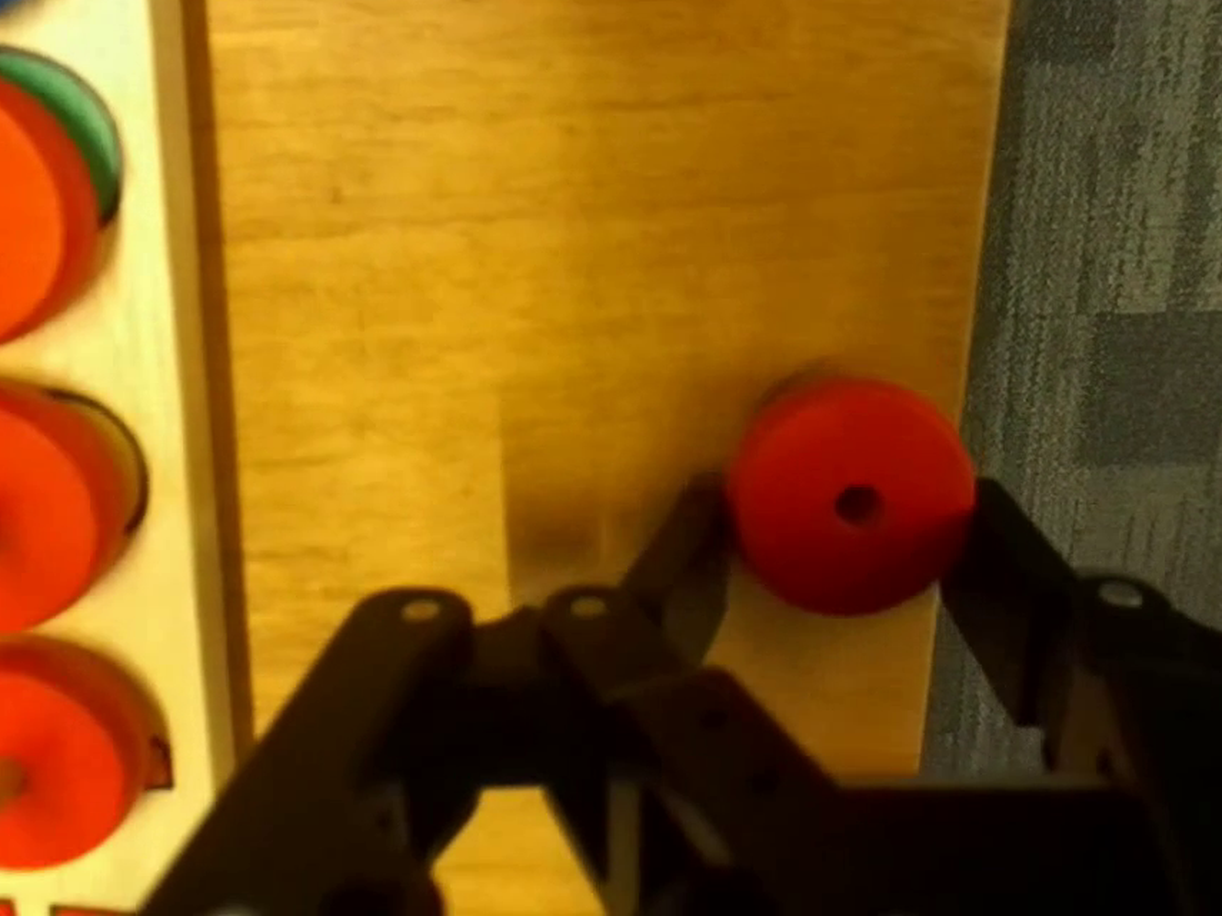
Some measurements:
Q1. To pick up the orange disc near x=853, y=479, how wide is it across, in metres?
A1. approximately 0.035 metres

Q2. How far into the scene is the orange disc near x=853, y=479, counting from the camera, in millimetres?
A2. approximately 149 millimetres

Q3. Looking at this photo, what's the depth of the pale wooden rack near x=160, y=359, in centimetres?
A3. approximately 14.5 centimetres

